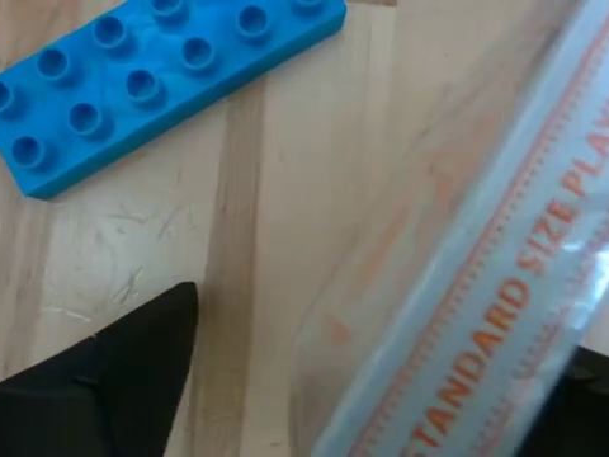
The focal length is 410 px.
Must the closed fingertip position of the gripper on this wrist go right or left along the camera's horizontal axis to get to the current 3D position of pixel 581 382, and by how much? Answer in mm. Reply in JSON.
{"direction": "right", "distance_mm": 38}

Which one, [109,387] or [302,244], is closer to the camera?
[109,387]

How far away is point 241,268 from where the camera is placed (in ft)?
0.367

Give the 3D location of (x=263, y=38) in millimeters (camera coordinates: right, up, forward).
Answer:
(-11, 50, 108)

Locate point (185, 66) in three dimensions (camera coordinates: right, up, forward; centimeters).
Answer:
(-3.0, 4.1, 10.3)

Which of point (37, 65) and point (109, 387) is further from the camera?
point (37, 65)

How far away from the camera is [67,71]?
9.8 cm

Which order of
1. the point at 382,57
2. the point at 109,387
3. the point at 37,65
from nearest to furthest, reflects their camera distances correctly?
1. the point at 109,387
2. the point at 37,65
3. the point at 382,57

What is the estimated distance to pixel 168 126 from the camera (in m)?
0.110

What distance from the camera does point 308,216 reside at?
114 millimetres

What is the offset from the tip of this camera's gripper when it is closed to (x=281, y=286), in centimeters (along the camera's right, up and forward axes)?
(-0.8, 0.4, 0.3)

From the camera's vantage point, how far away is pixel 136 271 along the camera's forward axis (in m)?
0.109

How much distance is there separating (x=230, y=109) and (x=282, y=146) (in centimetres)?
1.8

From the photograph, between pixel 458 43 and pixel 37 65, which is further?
pixel 458 43

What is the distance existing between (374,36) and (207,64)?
49 millimetres

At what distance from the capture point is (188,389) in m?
0.109

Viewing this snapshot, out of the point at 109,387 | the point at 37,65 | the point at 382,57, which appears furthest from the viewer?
the point at 382,57

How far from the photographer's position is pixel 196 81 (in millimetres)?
106

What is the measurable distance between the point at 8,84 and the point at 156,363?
0.082 meters

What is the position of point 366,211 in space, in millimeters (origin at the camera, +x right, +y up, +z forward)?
(17, 5, 116)

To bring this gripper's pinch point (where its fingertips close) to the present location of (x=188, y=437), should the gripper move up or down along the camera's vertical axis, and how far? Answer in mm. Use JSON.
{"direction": "down", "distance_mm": 37}

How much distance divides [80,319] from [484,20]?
14.2 centimetres

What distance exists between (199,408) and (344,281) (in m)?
0.052

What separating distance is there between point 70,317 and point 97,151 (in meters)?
0.046

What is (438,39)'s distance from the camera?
0.121 meters

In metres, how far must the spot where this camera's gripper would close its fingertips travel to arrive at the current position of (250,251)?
0.022

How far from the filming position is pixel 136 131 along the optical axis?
10.4 cm
